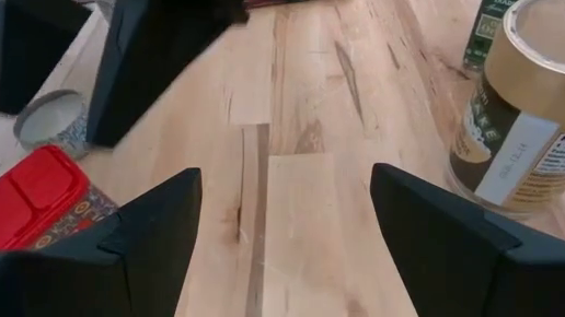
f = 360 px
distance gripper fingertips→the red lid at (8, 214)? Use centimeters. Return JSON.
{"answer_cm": 13.9}
